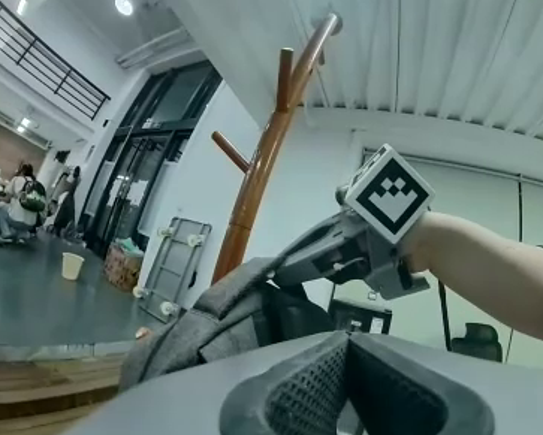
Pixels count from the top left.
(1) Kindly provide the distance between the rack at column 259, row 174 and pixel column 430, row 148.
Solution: It's about 2.16 meters.
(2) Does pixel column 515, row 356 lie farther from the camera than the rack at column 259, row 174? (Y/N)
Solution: Y
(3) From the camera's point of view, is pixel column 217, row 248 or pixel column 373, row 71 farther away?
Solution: Farther: pixel column 217, row 248
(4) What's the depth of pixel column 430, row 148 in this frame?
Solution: It's roughly 1.75 meters from the lens.
